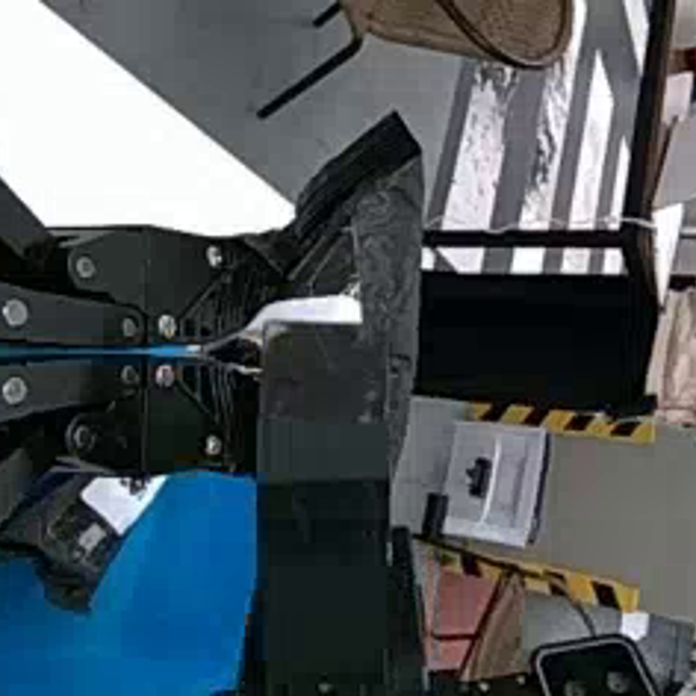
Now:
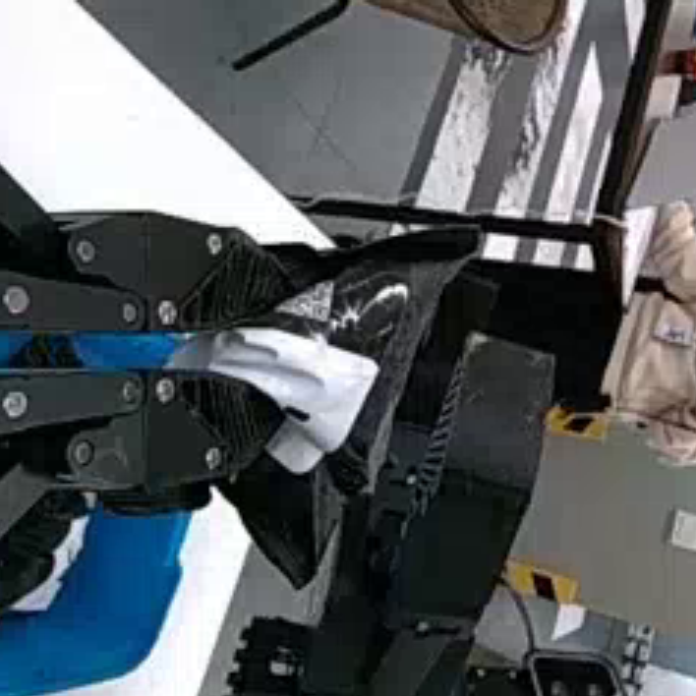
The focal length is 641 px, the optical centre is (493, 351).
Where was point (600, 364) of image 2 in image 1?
[642, 365]
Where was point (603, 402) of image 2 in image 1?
[649, 403]
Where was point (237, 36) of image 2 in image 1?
[258, 86]
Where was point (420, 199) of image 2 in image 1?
[445, 221]
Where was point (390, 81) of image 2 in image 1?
[406, 111]
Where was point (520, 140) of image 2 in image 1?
[536, 154]
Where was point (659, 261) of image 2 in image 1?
[690, 257]
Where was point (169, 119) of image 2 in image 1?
[218, 171]
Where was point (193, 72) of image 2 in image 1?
[220, 124]
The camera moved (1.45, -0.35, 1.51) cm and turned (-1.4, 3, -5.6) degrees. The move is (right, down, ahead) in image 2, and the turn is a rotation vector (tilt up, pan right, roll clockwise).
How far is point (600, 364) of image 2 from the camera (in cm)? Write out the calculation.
In image 1: (642, 365)
Lens distortion: small
Corrected for the turn = (642, 365) rotated by (1.4, -3, 5.6) degrees = (606, 362)
Parallax in x = 606 − 600 = 6 px, too small to triangulate
Depth by eye ≈ 175.5 cm
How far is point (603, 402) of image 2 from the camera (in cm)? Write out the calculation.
In image 1: (649, 403)
Lens distortion: small
Corrected for the turn = (649, 403) rotated by (1.4, -3, 5.6) degrees = (609, 400)
Parallax in x = 609 − 603 = 6 px, too small to triangulate
Depth by eye ≈ 178.8 cm
